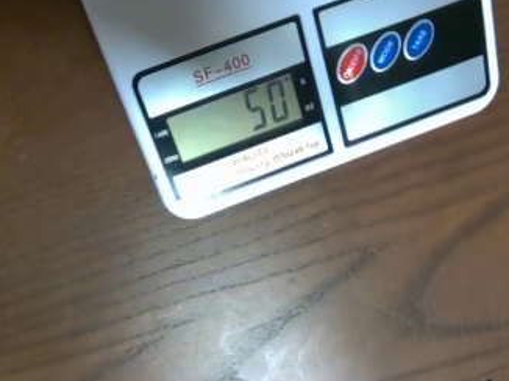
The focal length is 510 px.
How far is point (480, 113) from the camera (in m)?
0.232
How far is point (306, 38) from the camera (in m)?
0.193
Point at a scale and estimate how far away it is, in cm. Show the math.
Pixel: (317, 94)
Edge pixels: (119, 93), (497, 93)
Size in the image = 497 − 119 = 378 px
Actual size ≈ 15.7 cm
Depth = focal length × actual size / size in the image = 510 × 15.7 / 378 = 21.2 cm
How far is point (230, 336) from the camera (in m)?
0.243
